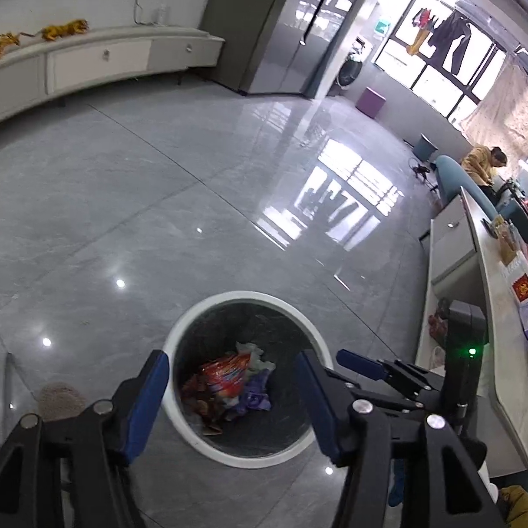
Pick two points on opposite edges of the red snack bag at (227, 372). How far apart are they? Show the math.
True size ≈ 7.8 cm
Opposite edges: (224, 356), (233, 397)
Size in pixels = √((233 − 224)² + (397 − 356)²) = 42 px
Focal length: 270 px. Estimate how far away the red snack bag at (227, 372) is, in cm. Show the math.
Depth = focal length × true size ÷ size in pixels = 270 × 7.8 ÷ 42 = 50.1 cm
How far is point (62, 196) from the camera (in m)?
0.70
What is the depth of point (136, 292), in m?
0.63
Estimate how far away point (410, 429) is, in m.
0.06
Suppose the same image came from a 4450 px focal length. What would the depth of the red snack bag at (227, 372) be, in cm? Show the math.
Depth = focal length × true size ÷ size in pixels = 4450 × 7.8 ÷ 42 = 826.4 cm
